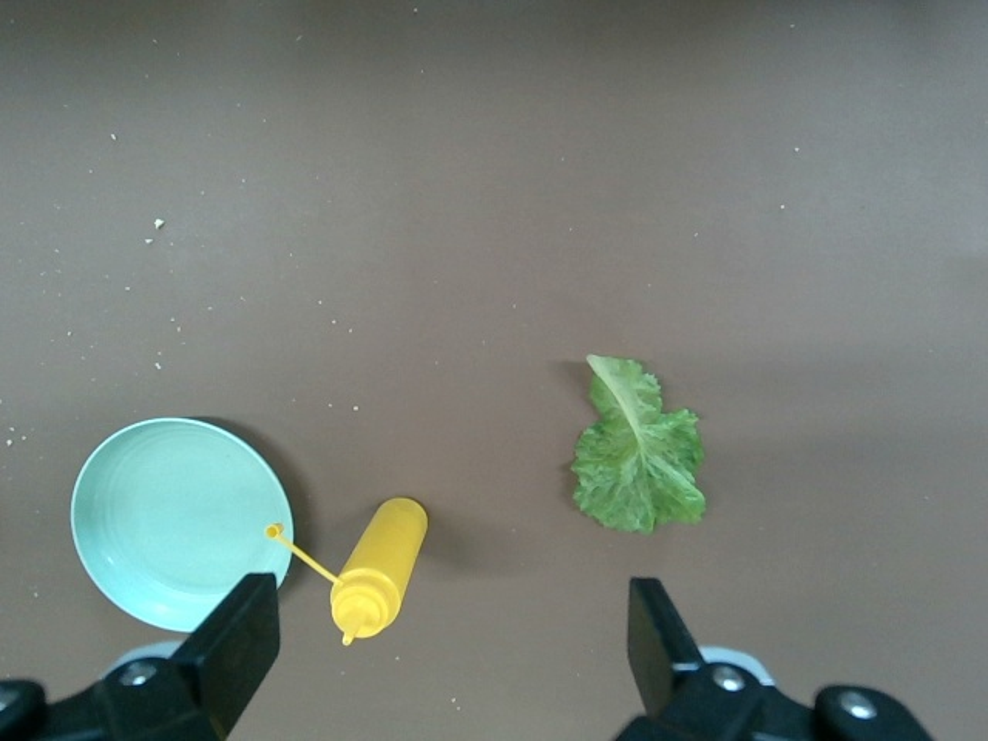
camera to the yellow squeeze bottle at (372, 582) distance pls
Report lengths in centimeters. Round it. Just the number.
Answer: 39
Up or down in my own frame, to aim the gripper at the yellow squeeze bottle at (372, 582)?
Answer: down
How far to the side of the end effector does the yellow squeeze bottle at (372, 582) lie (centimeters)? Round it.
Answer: 7 left
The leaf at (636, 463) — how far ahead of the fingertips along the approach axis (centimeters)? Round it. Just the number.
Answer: 33
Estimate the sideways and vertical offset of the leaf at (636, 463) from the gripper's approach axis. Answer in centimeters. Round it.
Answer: 13 right / 6 down
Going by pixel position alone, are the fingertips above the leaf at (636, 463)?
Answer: no
